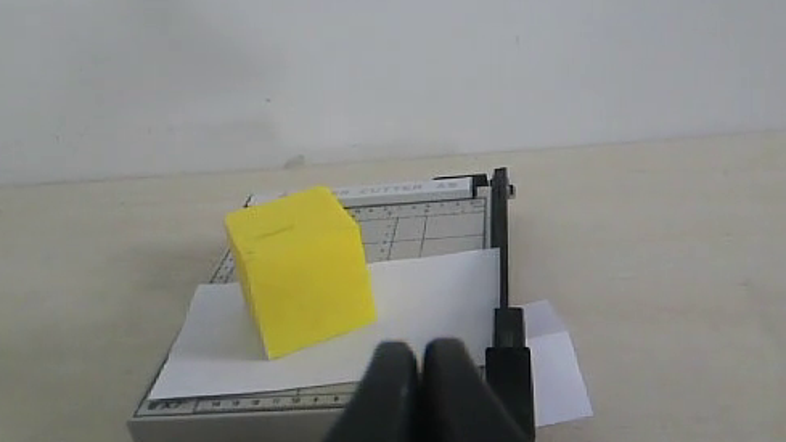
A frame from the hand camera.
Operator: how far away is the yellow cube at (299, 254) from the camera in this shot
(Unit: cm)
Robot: roughly 39.9 centimeters
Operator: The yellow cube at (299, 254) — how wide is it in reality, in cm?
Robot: roughly 6.4 centimeters
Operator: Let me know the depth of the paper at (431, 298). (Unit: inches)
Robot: roughly 17.5 inches
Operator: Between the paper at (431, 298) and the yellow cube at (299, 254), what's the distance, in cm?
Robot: roughly 8.5 centimeters
